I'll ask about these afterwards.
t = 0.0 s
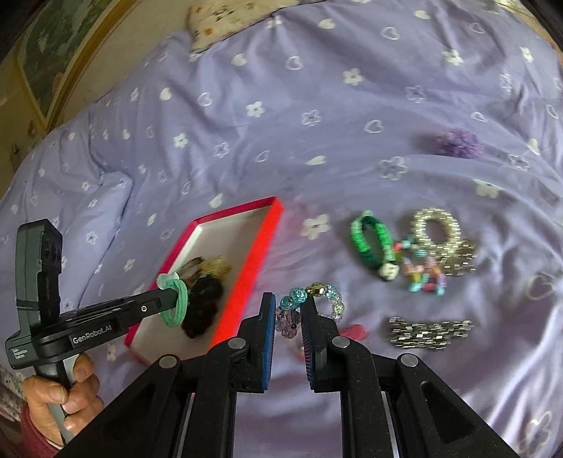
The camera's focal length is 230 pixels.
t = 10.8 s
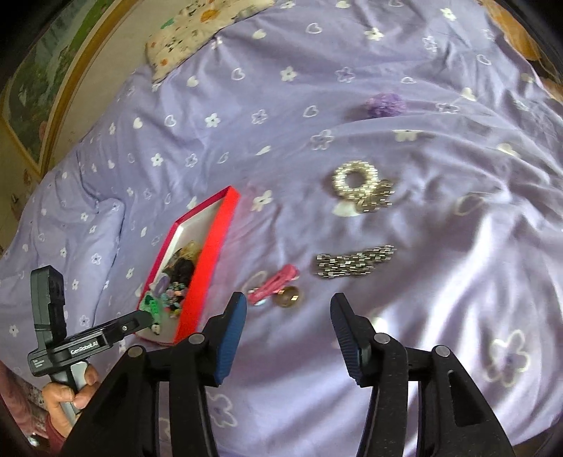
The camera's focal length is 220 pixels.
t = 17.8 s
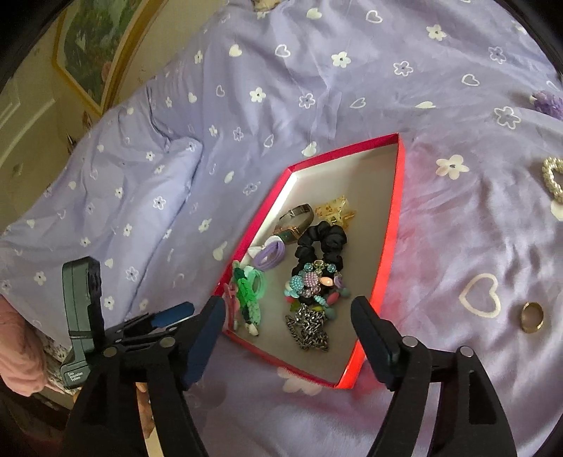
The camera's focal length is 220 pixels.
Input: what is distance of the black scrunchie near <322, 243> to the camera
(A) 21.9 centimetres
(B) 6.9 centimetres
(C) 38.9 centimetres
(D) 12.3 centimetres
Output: A
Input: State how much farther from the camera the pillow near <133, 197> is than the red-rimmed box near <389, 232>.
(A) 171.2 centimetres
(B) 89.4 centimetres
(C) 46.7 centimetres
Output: C
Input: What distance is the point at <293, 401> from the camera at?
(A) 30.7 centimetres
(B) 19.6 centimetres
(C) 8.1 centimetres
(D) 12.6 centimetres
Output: D
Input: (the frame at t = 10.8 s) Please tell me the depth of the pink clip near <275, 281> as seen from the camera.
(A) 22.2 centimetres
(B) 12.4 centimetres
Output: A
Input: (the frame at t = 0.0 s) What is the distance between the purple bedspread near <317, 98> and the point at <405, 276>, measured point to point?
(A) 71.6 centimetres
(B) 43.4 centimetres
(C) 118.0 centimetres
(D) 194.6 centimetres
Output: B
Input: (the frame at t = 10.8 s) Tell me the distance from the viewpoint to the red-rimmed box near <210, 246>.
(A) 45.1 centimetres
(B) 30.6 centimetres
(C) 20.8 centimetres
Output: B
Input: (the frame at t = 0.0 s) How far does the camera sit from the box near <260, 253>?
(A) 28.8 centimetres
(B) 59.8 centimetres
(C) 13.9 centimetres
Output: A
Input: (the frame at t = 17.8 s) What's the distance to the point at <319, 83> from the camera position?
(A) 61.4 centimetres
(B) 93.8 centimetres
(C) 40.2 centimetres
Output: C
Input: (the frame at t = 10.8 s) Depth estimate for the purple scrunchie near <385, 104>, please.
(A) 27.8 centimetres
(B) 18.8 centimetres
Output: A
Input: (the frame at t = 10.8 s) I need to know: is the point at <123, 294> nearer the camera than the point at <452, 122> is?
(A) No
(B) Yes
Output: A
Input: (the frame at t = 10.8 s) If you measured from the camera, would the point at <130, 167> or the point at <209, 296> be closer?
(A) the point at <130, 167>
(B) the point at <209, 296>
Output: B
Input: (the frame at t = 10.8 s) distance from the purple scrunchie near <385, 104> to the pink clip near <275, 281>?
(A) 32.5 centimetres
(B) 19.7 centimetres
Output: A
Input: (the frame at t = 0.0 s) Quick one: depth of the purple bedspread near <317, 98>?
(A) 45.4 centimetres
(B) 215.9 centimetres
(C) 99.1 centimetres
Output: A
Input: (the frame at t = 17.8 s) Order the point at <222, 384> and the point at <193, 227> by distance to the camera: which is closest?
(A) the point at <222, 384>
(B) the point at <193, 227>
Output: A
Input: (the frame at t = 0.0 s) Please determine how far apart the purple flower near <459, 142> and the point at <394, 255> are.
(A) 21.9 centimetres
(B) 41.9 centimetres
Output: A
